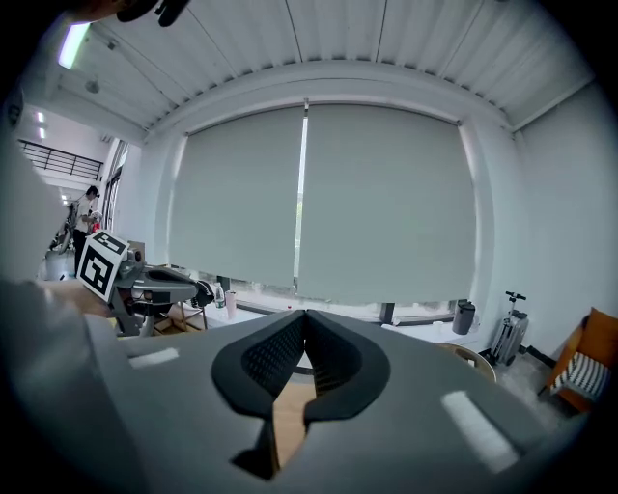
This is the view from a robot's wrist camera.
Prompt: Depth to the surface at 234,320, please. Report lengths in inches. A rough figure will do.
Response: 46 inches

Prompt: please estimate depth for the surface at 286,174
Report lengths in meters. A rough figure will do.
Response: 1.22 meters

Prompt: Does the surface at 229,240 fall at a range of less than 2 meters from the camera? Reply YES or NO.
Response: YES

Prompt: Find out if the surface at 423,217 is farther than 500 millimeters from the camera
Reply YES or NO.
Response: YES

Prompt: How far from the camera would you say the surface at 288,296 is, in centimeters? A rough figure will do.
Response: 144 centimeters

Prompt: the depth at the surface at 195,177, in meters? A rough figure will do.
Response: 1.39 meters

